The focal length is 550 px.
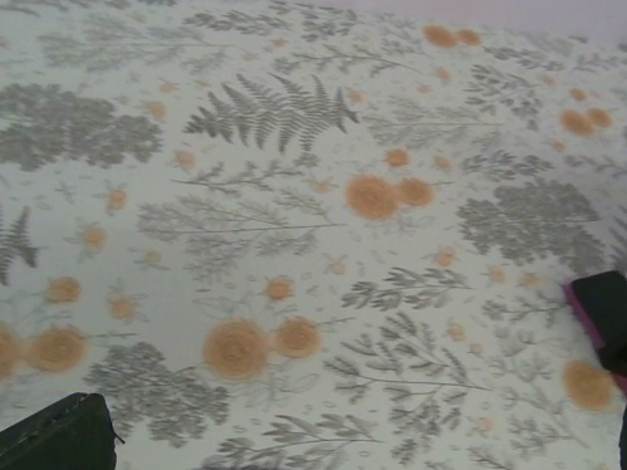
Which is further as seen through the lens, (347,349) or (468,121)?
(468,121)

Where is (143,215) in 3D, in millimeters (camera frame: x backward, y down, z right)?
(-402, -14, -121)

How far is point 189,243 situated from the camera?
39.7cm

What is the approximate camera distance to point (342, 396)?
35.5 centimetres

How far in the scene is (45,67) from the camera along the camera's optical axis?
1.514 ft

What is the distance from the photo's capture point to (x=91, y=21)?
0.503 m

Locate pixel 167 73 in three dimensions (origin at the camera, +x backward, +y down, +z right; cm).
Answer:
(-48.7, -14.2, -12.7)

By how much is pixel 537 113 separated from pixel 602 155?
8.1 centimetres

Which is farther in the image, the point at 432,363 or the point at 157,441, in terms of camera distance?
the point at 432,363

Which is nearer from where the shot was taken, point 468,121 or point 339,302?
point 339,302

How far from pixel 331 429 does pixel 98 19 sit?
1.355 ft

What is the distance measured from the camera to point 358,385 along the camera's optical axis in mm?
361

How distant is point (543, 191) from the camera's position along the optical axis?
0.499 metres

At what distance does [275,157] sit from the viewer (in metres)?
0.457

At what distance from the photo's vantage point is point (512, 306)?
1.377 ft

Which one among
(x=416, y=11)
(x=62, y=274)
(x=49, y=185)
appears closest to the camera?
(x=62, y=274)

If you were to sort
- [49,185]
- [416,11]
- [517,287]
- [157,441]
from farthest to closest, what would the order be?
[416,11] > [517,287] > [49,185] > [157,441]

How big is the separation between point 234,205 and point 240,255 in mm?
45

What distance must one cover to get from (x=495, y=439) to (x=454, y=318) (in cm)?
8.9

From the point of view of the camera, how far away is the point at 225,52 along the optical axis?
51.8 cm

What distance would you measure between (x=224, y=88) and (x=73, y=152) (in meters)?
0.140

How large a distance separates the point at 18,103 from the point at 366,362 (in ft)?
1.084

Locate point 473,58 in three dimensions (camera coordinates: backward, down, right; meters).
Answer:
(-0.595, -0.199, 0.180)
